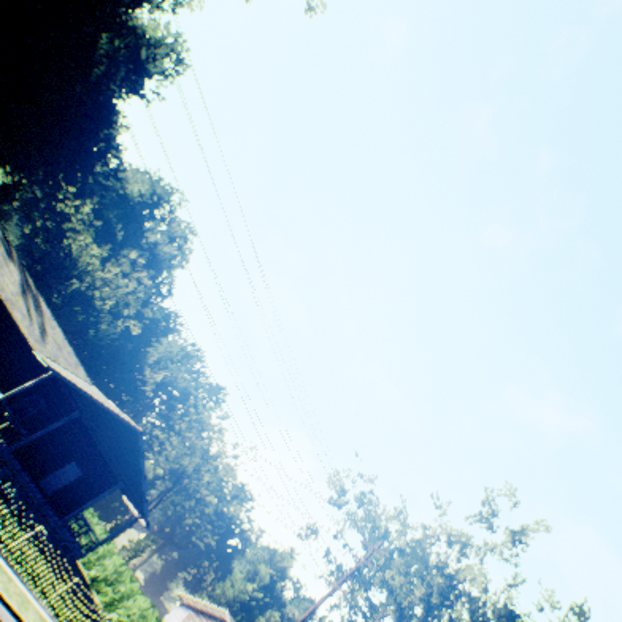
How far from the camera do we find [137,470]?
1175 inches

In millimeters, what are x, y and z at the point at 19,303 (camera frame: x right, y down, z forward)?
(-16315, -156, 30789)

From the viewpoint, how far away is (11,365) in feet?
99.6

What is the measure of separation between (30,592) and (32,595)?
13cm

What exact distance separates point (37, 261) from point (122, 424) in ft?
183

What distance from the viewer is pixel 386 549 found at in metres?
32.3

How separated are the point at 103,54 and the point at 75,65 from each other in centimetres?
407

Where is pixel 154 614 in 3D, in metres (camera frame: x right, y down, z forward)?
(-9.53, 19.02, 31.15)

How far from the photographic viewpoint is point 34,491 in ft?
87.3

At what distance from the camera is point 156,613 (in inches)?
1229

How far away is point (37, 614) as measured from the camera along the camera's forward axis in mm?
15366

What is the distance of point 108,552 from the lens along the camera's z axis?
38.1m

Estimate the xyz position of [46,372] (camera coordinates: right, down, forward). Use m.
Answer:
(-15.32, 3.84, 31.39)

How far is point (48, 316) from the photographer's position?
115ft

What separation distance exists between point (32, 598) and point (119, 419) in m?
13.3

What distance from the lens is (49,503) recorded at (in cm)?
2992

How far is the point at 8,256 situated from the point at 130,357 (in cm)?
5036
